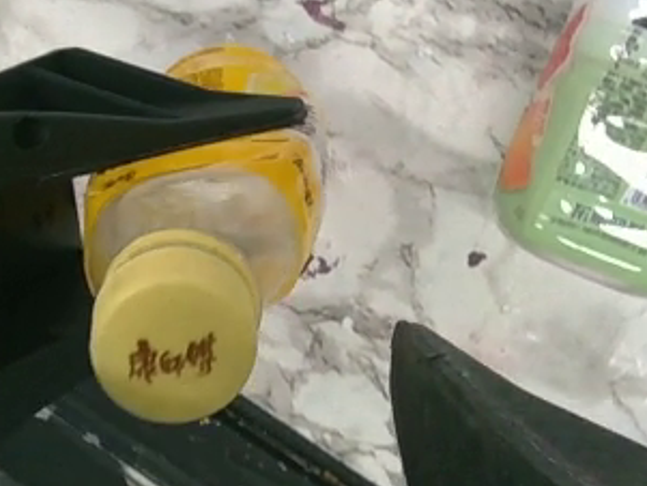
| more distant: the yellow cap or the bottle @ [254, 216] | the bottle |
